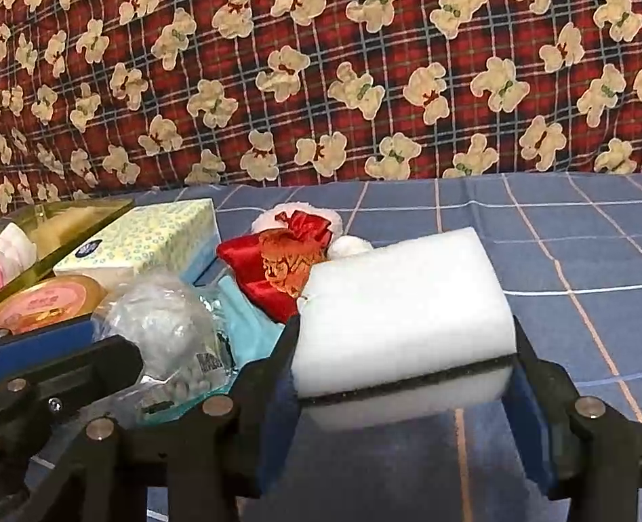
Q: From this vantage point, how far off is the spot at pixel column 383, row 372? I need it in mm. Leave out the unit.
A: 95
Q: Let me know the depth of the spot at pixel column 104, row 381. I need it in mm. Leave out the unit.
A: 124
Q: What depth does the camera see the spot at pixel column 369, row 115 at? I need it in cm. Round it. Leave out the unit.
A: 52
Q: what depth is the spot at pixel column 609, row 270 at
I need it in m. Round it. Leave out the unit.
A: 0.26
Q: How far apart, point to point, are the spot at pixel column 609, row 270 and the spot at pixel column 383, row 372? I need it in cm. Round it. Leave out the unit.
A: 26
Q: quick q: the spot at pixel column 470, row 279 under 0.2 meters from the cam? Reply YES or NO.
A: YES
